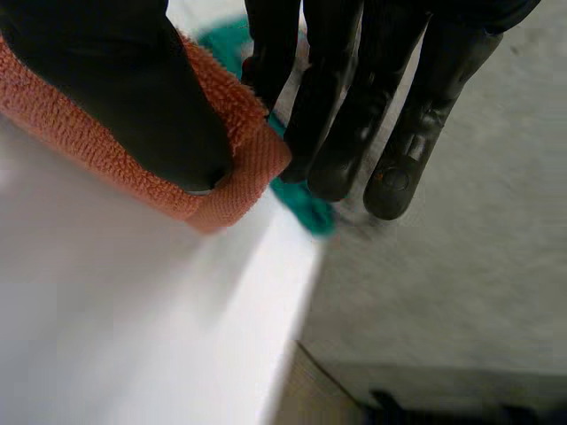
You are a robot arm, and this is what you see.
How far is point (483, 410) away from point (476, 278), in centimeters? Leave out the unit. 60.2
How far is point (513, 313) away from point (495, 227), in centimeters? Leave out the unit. 27.9
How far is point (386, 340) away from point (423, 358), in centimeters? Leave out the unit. 12.9
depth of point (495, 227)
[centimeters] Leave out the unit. 75.4
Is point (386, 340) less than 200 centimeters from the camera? Yes.
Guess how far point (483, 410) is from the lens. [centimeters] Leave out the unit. 113.7
